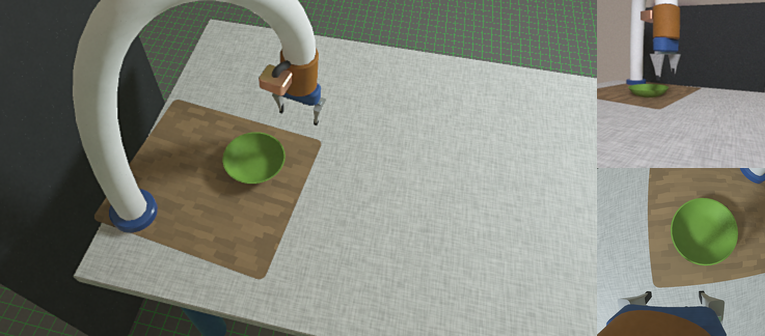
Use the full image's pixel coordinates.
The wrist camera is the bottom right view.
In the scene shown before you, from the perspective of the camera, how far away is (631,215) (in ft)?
0.737

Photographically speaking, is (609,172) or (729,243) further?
(609,172)

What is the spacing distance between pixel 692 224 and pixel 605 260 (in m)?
0.225

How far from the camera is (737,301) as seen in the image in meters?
0.222

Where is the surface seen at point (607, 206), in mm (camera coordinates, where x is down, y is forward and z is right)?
(-116, 225, -194)

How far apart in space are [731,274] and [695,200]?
0.172m

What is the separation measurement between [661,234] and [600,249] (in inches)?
6.64

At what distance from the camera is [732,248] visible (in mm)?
193

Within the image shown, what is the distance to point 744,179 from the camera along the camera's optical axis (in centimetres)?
21.9

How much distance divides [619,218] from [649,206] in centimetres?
7.9

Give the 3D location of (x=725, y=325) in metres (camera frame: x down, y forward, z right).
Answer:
(0.193, 0.223, 0.113)

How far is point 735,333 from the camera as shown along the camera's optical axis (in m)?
0.223

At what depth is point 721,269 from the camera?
8.74 inches

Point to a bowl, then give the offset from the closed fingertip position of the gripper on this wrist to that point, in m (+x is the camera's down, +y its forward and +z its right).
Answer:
(704, 231), offset (-0.104, 0.066, 0.057)

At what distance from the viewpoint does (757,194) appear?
0.218 m

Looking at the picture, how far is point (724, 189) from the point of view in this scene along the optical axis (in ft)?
0.722
